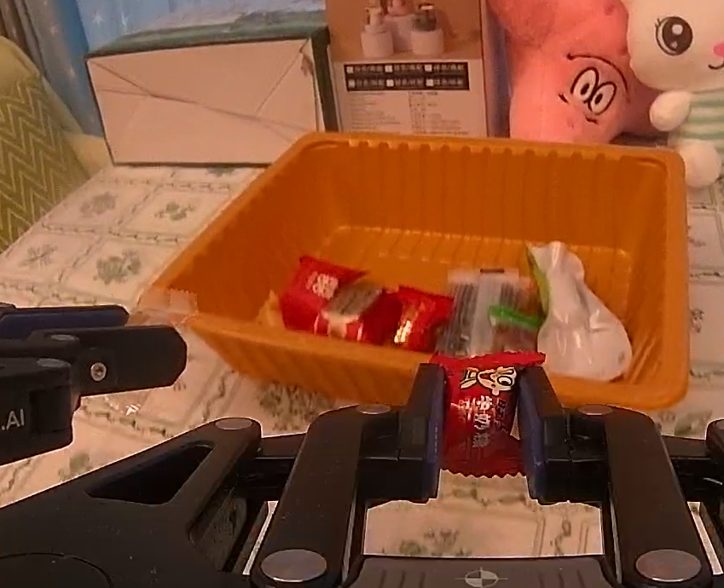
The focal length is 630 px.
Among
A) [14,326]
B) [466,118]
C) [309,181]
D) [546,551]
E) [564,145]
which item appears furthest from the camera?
[466,118]

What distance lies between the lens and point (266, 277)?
1.352 ft

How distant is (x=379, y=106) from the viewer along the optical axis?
0.542m

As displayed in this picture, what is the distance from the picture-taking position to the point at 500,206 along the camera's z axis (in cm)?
42.3

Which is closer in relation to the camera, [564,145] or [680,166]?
[680,166]

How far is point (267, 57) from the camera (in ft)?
1.725

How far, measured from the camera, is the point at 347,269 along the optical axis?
0.402m

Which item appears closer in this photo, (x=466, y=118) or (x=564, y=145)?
(x=564, y=145)

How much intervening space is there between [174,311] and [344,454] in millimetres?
258

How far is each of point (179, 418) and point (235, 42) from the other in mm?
338

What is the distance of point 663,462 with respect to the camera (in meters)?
0.076

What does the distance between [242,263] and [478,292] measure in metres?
0.146

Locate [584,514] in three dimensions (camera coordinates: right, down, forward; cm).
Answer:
(9.6, 10.2, 26.4)

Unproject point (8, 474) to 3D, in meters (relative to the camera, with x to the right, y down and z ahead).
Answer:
(-0.221, 0.114, 0.340)

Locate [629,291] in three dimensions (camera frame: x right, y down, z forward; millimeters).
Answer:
(163, 0, 367)

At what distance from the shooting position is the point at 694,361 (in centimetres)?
31.5

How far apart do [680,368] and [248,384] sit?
240 millimetres

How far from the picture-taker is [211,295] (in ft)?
1.214

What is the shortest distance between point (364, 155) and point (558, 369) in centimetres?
22.5

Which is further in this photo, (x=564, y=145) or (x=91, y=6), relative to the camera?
(x=91, y=6)

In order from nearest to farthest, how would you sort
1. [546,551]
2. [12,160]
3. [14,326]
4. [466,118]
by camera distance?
1. [14,326]
2. [546,551]
3. [466,118]
4. [12,160]

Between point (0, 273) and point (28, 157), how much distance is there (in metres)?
0.765

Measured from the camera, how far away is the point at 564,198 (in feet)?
1.314
